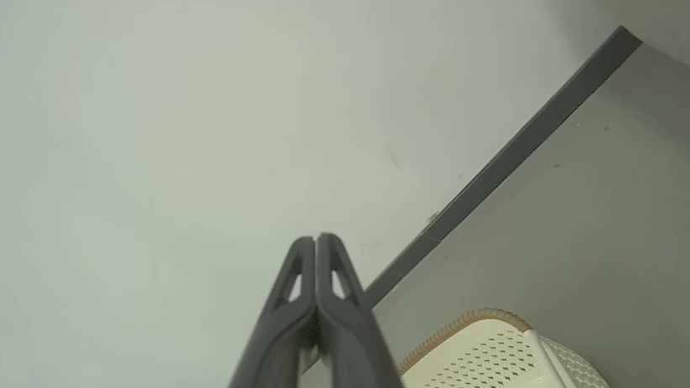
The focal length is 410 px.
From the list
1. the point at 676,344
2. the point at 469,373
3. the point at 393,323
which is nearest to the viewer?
the point at 676,344

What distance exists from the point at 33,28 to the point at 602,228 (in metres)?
0.647

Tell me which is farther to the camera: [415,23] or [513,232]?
[513,232]

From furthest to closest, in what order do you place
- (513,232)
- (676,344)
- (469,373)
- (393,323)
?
1. (393,323)
2. (513,232)
3. (469,373)
4. (676,344)

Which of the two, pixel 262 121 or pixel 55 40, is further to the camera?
pixel 262 121

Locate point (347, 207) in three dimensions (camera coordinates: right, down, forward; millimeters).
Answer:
(5, 20, 641)

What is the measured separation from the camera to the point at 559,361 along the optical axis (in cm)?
34.8

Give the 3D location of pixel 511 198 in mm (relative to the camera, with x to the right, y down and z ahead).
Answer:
(240, 7, 633)

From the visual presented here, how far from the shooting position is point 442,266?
0.697 m

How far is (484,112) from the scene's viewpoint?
57.4 centimetres

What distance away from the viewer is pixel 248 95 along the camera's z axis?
499mm

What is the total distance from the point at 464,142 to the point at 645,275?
0.848ft

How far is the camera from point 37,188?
0.502 m

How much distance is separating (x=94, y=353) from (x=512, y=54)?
0.845m

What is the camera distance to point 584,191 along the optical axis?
0.545 metres

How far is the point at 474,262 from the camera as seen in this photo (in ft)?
2.118

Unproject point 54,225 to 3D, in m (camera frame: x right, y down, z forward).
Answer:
(-0.417, 0.043, 0.555)

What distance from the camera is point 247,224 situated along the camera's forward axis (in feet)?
2.068

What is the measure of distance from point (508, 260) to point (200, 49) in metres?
0.480

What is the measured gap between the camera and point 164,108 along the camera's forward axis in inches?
19.16

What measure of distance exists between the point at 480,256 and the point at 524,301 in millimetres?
101

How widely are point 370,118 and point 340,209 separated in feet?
0.519
